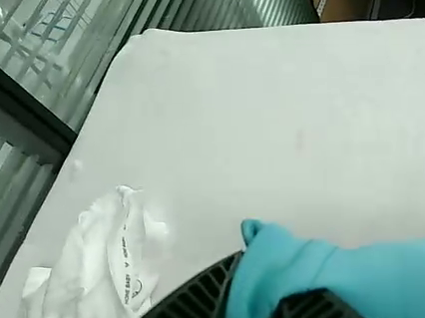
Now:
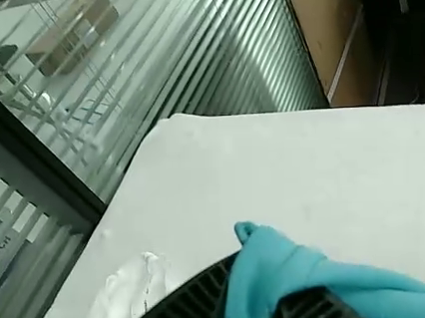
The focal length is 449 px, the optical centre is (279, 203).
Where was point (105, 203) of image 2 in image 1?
[74, 131]
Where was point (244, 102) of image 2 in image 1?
[227, 15]
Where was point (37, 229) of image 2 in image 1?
[1, 159]
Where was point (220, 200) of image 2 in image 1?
[201, 129]
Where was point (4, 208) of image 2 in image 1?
out of view
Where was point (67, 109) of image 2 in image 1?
[24, 24]
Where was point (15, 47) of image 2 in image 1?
out of view
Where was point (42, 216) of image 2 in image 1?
[5, 145]
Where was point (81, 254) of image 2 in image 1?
[51, 187]
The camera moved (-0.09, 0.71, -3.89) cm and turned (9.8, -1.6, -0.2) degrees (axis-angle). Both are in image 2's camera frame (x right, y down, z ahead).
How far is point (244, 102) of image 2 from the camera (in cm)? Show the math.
Match in image 1: (227, 15)
Lens distortion: small
Corrected for the turn = (227, 15) rotated by (-9.8, 1.6, 0.2) degrees = (243, 100)
Parallax in y = 100 - 102 = -2 px, too small to triangulate
Depth by eye: about 108.4 cm
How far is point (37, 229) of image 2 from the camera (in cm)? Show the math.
Match in image 1: (1, 159)
Lens distortion: small
Corrected for the turn = (1, 159) rotated by (-9.8, 1.6, 0.2) degrees = (19, 235)
Parallax in x = 19 - 37 = -18 px
Pixels from centre = 19 - 279 = -260 px
Depth = (focal length * move right - pixels from centre * move ahead) / parallax = (449 * (-0.09) - (-260) * (-3.89)) / (-18) = (-40.41 - 1011.4) / (-18) = -1051.81 / (-18) = 58.4 cm
